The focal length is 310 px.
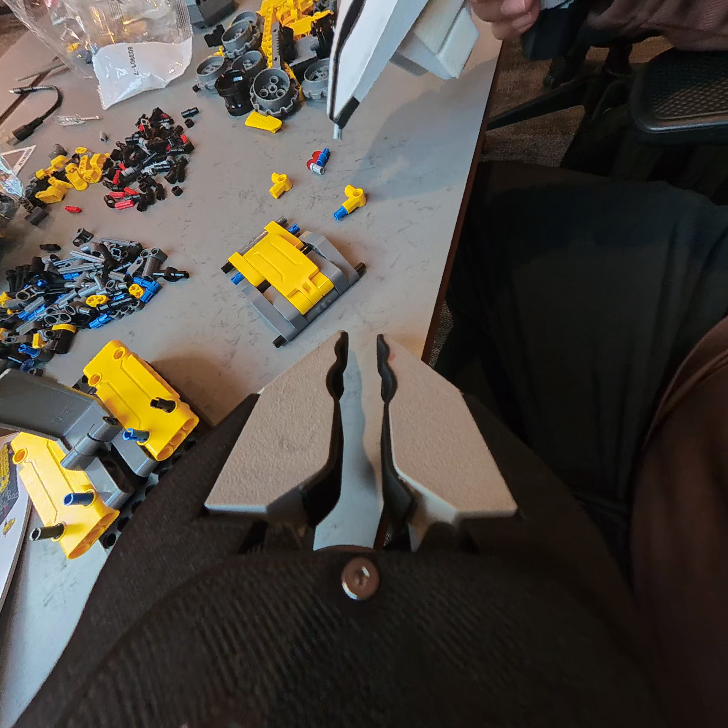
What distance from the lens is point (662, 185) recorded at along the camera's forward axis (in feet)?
0.813

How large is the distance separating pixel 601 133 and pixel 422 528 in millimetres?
733

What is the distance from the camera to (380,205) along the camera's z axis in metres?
0.200

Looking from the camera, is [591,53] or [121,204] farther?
[591,53]

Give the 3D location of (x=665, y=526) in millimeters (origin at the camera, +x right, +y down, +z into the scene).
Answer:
(158, 85, 160)

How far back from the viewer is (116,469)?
138mm

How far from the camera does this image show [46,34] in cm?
33.4

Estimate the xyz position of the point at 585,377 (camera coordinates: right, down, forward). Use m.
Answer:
(0.165, 0.010, 0.228)

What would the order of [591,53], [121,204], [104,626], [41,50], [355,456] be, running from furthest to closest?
[591,53] → [41,50] → [121,204] → [355,456] → [104,626]

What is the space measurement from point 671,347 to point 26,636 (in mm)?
408

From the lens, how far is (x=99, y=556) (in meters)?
0.153

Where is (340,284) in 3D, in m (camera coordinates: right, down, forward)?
(-0.013, -0.044, 0.173)

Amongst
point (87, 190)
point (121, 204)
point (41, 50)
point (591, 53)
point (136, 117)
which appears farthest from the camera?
point (591, 53)

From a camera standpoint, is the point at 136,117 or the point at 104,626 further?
the point at 136,117

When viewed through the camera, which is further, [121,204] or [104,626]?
[121,204]

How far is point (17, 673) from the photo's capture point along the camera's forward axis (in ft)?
0.462

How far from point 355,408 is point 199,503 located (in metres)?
0.094

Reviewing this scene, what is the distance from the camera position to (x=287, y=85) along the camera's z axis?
0.254 m

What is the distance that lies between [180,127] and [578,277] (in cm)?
37.3

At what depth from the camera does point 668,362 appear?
0.698 feet

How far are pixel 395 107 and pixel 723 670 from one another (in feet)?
1.180

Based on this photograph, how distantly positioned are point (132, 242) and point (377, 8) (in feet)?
0.713

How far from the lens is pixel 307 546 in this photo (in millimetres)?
109
